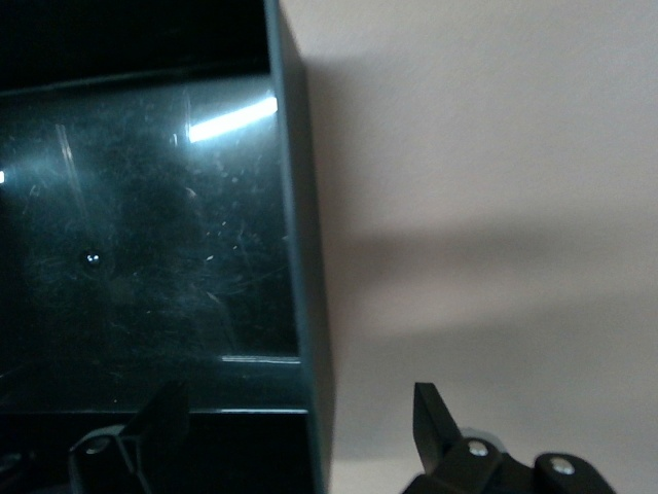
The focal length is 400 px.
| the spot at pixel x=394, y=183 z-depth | 226 millimeters |
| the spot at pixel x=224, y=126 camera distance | 235 millimeters |
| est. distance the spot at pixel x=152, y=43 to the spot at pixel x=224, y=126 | 55 millimeters |
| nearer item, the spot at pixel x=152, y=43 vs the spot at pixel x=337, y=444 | The spot at pixel x=152, y=43 |
